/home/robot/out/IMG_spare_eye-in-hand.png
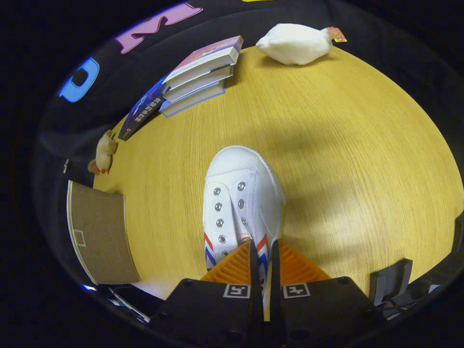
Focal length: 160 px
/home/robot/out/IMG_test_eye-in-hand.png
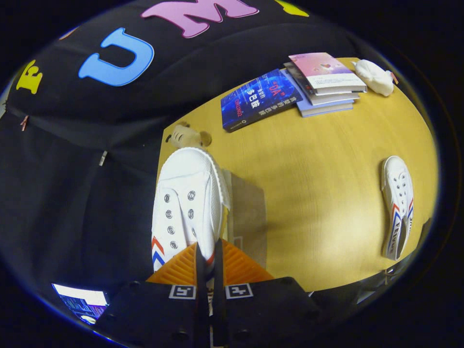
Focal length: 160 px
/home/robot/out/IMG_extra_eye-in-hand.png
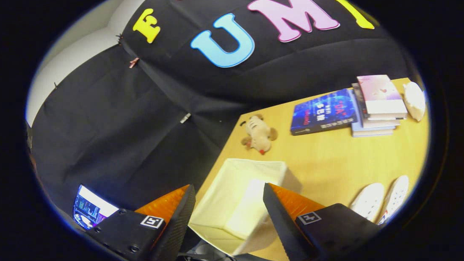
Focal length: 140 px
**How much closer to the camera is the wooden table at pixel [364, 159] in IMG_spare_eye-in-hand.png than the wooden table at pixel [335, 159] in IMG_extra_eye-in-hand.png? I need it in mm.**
195 mm

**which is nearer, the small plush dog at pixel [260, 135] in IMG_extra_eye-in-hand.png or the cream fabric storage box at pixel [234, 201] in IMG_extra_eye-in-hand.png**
the cream fabric storage box

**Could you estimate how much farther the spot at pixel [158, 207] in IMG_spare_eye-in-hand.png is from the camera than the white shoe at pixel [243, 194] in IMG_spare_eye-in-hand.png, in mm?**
about 136 mm

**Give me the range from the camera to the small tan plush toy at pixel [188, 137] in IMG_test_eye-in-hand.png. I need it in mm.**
about 536 mm

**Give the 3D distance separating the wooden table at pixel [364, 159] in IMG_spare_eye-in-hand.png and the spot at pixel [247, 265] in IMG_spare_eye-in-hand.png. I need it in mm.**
about 177 mm

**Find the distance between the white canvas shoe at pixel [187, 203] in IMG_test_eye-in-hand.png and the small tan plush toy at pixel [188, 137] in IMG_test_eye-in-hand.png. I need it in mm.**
about 450 mm

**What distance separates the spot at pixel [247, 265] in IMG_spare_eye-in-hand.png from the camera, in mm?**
about 95 mm

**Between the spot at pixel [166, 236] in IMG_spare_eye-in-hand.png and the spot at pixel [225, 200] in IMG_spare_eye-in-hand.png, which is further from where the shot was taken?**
the spot at pixel [166, 236] in IMG_spare_eye-in-hand.png

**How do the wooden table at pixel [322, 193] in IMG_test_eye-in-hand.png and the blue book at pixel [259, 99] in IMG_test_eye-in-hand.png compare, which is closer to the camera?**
the wooden table

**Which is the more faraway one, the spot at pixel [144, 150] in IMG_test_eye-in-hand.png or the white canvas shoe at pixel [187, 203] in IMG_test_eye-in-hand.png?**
the spot at pixel [144, 150] in IMG_test_eye-in-hand.png

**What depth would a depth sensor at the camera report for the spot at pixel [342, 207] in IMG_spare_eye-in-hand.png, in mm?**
about 135 mm

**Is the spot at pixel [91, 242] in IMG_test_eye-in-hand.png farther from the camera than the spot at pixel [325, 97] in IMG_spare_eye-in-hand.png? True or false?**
true

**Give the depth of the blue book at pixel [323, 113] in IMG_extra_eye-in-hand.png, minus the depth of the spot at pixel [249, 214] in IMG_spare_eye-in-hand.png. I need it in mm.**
305 mm

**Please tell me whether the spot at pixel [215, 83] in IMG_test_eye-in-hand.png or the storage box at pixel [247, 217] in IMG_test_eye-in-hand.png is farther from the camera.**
the spot at pixel [215, 83] in IMG_test_eye-in-hand.png

